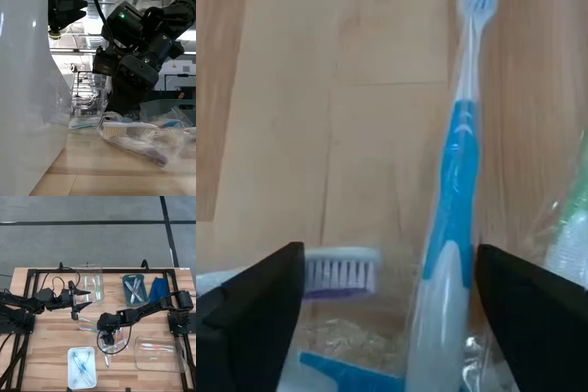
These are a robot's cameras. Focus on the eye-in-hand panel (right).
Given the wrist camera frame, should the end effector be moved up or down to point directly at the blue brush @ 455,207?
up

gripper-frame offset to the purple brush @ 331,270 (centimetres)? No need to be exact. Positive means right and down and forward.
(-2, 1, 1)

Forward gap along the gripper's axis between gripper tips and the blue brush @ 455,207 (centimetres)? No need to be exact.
1

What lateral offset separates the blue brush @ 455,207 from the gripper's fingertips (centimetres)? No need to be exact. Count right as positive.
2

